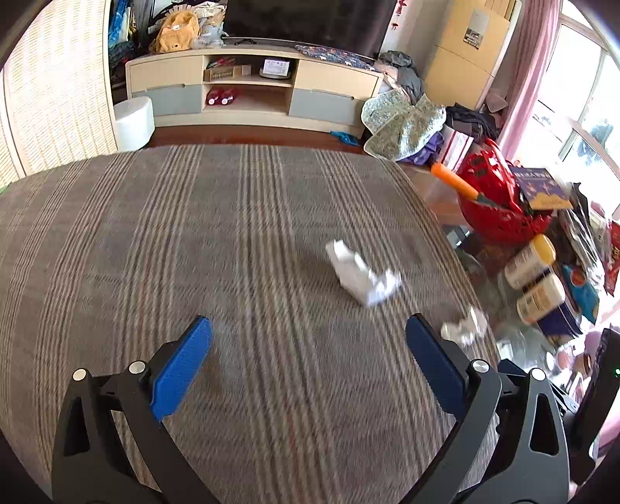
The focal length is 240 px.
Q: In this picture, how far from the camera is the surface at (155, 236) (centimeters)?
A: 22.0
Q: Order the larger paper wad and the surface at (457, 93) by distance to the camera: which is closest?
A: larger paper wad
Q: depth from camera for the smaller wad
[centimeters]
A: 20.7
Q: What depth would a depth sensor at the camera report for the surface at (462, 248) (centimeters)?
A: 50.1
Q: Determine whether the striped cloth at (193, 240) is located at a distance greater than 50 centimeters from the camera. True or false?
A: False
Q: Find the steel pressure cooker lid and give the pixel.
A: No steel pressure cooker lid in view
